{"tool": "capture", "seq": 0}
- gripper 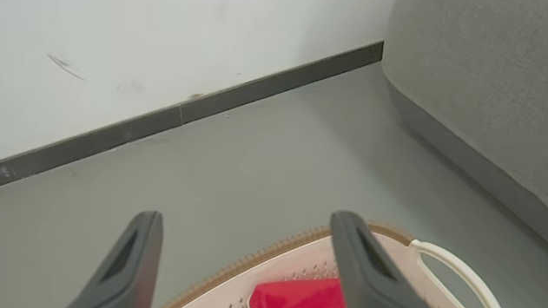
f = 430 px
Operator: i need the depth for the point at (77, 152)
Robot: 0.752 m
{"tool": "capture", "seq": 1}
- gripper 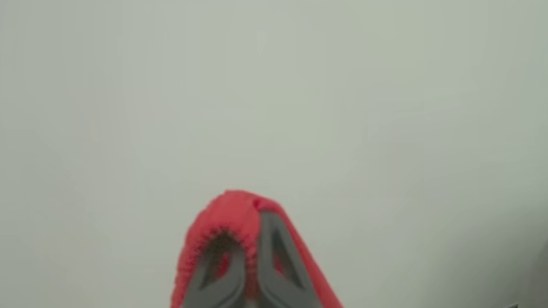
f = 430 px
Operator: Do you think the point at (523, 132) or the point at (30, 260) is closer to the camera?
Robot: the point at (30, 260)
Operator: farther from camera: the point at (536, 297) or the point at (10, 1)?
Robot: the point at (536, 297)
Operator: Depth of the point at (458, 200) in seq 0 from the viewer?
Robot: 0.672 m
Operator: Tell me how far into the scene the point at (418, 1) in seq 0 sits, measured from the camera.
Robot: 0.602 m
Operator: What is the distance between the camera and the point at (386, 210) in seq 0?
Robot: 0.659 m
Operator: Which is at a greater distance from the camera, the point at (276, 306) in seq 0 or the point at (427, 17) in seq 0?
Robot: the point at (427, 17) in seq 0
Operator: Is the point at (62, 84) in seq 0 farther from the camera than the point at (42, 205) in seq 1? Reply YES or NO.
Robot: YES
